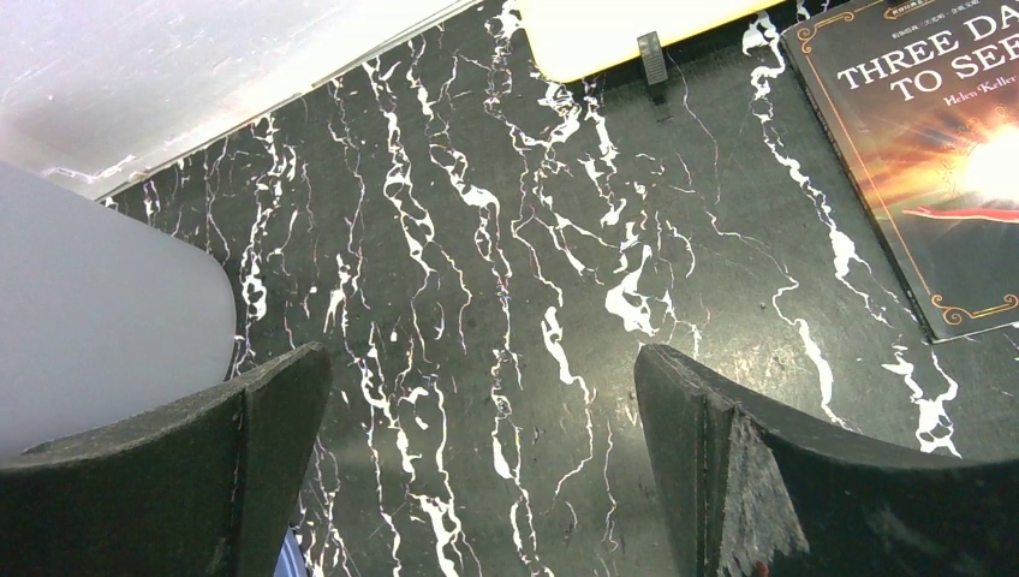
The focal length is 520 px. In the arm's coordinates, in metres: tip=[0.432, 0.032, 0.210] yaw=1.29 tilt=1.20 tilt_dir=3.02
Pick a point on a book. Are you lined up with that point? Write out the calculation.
Book: pixel (907, 66)
Where the gripper would land if it went straight down: (610, 403)
Error right in the picture: about 0.189 m
Error up in the picture: about 0.182 m
Picture right, in the arm's axes = (cos(yaw), sin(yaw)) = (cos(1.29), sin(1.29)) = (0.277, 0.961)
Picture up, in the arm's axes = (-sin(yaw), cos(yaw)) = (-0.961, 0.277)
Move = error right * picture right + error up * picture up = 0.189 * (0.277, 0.961) + 0.182 * (-0.961, 0.277) = (-0.123, 0.232) m
Target = tip + move = (0.432, 0.032) + (-0.123, 0.232) = (0.309, 0.264) m
Distance to move = sqrt((-0.123)^2 + 0.232^2) = 0.263 m
Lined up (within 0.02 m)? 0.263 >= 0.02, so no
